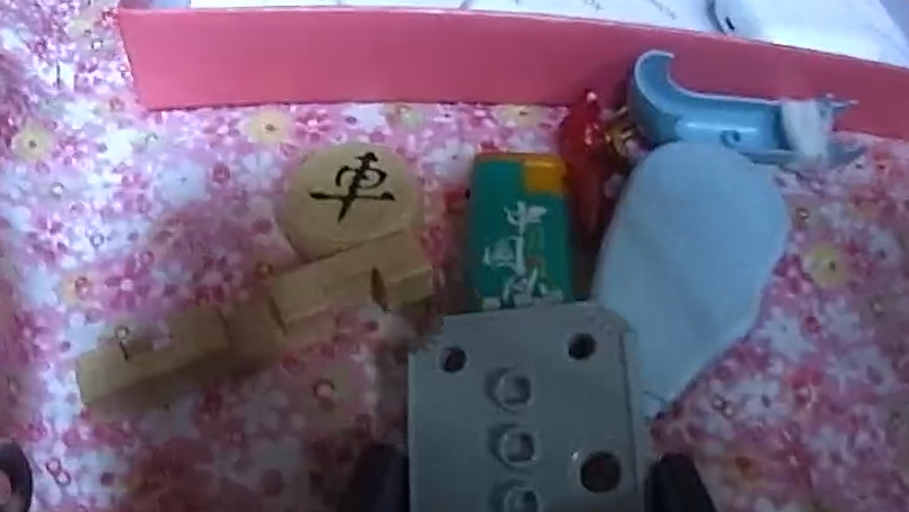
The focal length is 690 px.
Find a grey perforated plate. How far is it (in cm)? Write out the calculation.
Location: (523, 480)
Endpoints: (409, 483), (646, 478)
Span in pixels = √((646 − 409)² + (483 − 478)²) = 237 px
Physical span ≈ 4.0 cm
Distance = focal length × physical span ÷ span in pixels = 690 × 4.0 ÷ 237 = 11.6 cm
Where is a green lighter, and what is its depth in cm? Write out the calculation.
Location: (520, 243)
Endpoints: (465, 232), (573, 227)
Span in pixels = √((573 − 465)² + (232 − 227)²) = 108 px
Physical span ≈ 2.4 cm
Distance = focal length × physical span ÷ span in pixels = 690 × 2.4 ÷ 108 = 15.3 cm
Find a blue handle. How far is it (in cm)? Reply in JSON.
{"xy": [721, 115], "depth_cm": 17.6}
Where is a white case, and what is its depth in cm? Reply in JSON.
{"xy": [788, 11], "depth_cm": 19.8}
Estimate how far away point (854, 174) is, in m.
0.190
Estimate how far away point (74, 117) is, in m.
0.159
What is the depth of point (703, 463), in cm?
13.5
